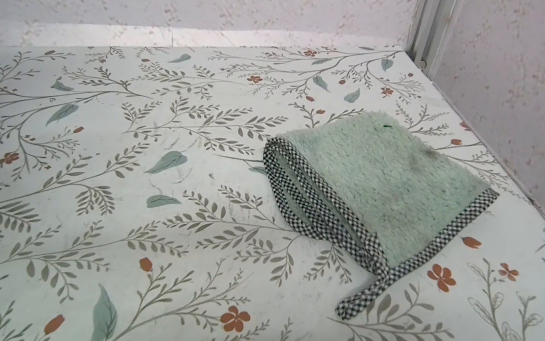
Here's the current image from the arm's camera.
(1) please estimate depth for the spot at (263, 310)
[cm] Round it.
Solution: 19 centimetres
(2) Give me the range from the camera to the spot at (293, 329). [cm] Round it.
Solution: 18 centimetres
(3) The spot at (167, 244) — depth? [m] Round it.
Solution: 0.22 metres
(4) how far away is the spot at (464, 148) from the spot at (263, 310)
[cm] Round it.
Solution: 23 centimetres
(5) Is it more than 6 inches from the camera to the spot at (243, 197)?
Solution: yes
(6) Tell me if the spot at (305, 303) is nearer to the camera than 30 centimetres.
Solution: yes
